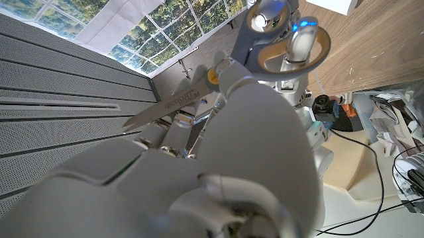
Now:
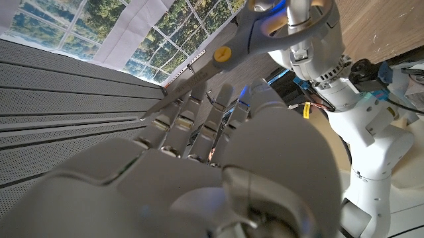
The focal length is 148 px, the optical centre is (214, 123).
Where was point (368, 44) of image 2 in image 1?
[345, 74]
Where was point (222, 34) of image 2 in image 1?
[217, 33]
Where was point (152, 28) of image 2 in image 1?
[145, 17]
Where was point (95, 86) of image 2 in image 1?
[73, 65]
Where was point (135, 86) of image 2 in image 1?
[120, 72]
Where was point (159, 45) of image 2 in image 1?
[151, 36]
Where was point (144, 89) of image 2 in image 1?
[129, 77]
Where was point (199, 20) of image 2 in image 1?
[195, 18]
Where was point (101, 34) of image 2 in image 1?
[87, 14]
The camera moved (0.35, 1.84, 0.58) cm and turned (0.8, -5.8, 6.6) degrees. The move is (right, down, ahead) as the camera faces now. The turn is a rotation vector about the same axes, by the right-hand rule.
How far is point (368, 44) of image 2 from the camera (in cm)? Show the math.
Match in image 1: (345, 74)
Lens distortion: small, but non-square pixels can throw off triangulation
Depth by eye: about 37.4 cm
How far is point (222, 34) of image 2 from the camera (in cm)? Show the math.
Match in image 1: (217, 33)
Lens distortion: small, but non-square pixels can throw off triangulation
Depth by eye: about 205.2 cm
